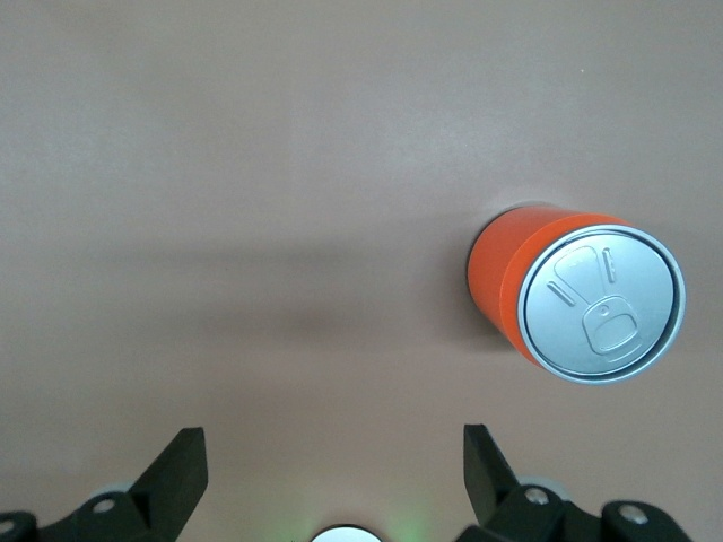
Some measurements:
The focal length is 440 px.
In this image, is the orange can narrower than 0.07 m?

no

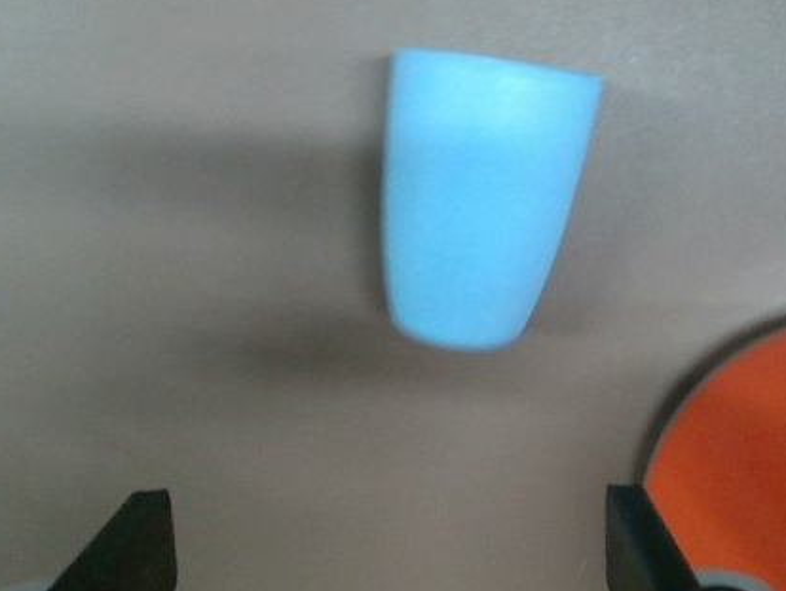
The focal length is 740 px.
In this image, is the light-blue cup narrower than 0.04 m?

no

